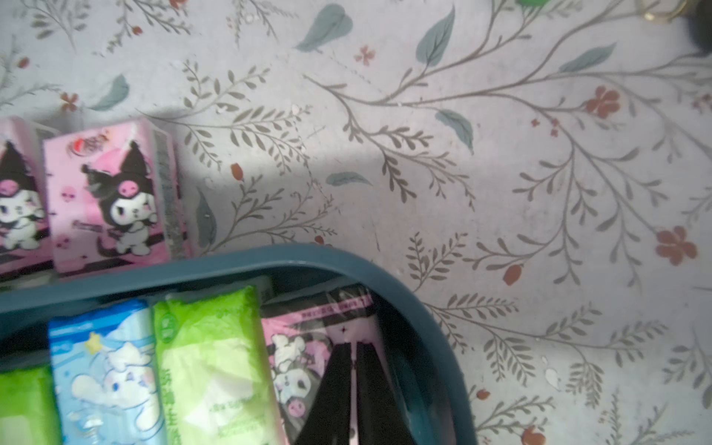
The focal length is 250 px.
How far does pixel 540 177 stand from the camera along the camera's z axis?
0.424 ft

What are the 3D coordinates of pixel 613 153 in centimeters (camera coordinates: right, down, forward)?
(13.3, -3.1, 12.7)

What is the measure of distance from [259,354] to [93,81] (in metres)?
0.180

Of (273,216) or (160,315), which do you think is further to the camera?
(273,216)

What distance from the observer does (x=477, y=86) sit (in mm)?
132

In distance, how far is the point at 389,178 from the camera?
0.442 feet

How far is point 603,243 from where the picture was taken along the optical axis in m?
0.127

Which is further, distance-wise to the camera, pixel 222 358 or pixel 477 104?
pixel 477 104

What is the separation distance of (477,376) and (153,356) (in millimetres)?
155

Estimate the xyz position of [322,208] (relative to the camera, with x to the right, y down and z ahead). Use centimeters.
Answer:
(-1.7, -0.5, 13.7)

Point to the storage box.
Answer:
(230, 266)

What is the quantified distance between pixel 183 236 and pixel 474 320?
0.536ft

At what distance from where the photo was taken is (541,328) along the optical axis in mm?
128

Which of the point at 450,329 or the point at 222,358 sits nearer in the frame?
the point at 222,358

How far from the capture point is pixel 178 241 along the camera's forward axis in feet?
0.436

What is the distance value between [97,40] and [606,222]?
0.300 m

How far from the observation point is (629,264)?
12.6 cm

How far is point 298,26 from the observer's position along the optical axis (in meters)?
0.139
